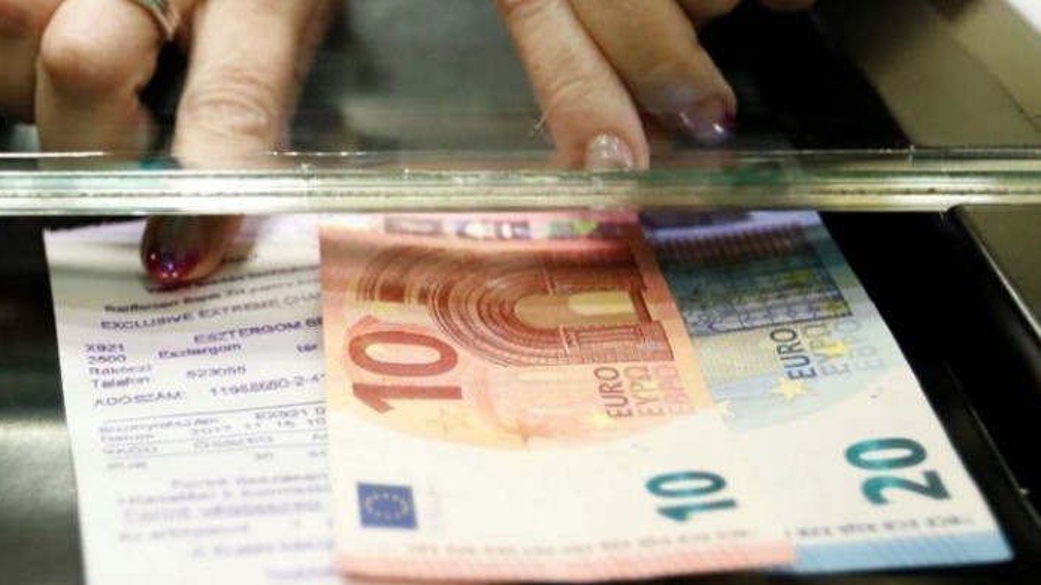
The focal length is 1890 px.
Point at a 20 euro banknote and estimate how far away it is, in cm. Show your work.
Position in the image: (820, 394)
Edges: (698, 215), (937, 564)
Span in the image = √((937 − 698)² + (564 − 215)²) = 423 px
True span ≈ 6.5 cm
Distance from the camera = focal length × true span ÷ span in the image = 1890 × 6.5 ÷ 423 = 29.0 cm
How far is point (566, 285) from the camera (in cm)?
31.4
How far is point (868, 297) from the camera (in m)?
0.308
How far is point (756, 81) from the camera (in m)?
0.341
